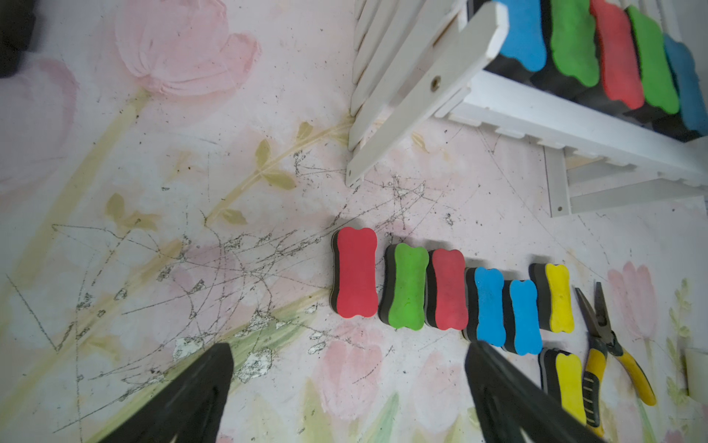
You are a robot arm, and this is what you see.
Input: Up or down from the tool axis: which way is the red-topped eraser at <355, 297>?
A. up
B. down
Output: B
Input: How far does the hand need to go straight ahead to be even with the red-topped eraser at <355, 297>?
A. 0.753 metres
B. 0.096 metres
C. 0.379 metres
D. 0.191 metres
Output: B
